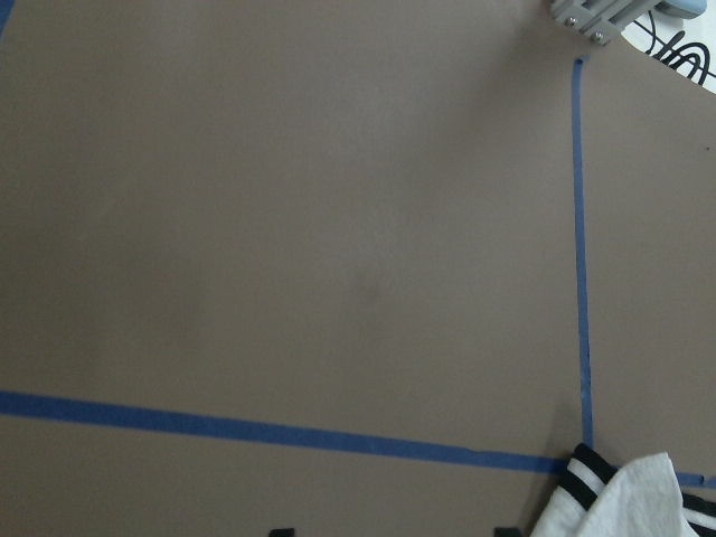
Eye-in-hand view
(1) Who is nearer to the camera, the spot at pixel (41, 411) or the spot at pixel (95, 148)? Answer in a sentence.
Solution: Of the spot at pixel (41, 411) and the spot at pixel (95, 148), the one in front from the camera's view is the spot at pixel (41, 411).
(2) Checking: how far is the spot at pixel (314, 464) from my camera right now? Answer in a sentence.
Solution: From the look of it, the spot at pixel (314, 464) is 10.6 in from the camera.
(3) Can you see whether the spot at pixel (153, 347) or the spot at pixel (354, 354) is farther from the camera? Answer in a sentence.
Solution: Of the spot at pixel (153, 347) and the spot at pixel (354, 354), the more distant from the viewpoint is the spot at pixel (354, 354).
